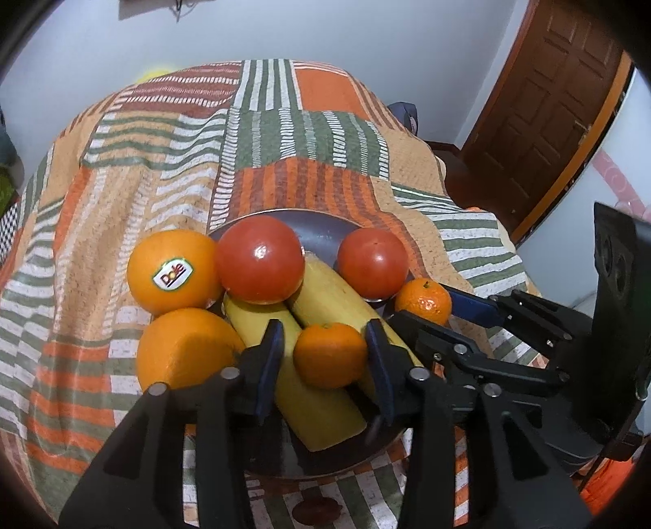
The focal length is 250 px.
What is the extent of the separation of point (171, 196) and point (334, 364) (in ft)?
0.696

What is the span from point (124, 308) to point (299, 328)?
12.7 cm

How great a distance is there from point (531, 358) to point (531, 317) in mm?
123

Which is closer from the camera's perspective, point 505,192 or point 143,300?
point 143,300

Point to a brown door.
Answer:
(545, 109)

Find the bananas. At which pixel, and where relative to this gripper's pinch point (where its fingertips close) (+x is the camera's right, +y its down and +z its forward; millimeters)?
(332, 293), offset (4, -17, 11)

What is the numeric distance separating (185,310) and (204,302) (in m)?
0.015

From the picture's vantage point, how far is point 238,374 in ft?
0.241

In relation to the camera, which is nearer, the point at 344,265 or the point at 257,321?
the point at 257,321

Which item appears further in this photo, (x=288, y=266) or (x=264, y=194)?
(x=264, y=194)

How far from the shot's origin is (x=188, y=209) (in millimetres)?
191

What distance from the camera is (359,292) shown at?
0.503 feet

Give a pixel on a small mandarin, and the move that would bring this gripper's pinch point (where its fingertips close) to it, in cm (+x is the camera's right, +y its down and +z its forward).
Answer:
[330, 355], offset (0.2, 0.4, -3.2)

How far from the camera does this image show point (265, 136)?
26.9cm

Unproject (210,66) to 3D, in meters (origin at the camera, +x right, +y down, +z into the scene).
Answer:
(-0.212, -0.361, 0.316)

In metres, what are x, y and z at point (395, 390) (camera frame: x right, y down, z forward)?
(0.023, 0.042, 0.072)

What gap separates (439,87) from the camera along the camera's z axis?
1.235 m

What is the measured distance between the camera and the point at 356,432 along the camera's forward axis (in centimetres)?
10.4

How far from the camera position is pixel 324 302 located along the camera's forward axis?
0.139m

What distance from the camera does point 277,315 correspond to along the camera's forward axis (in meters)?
0.137
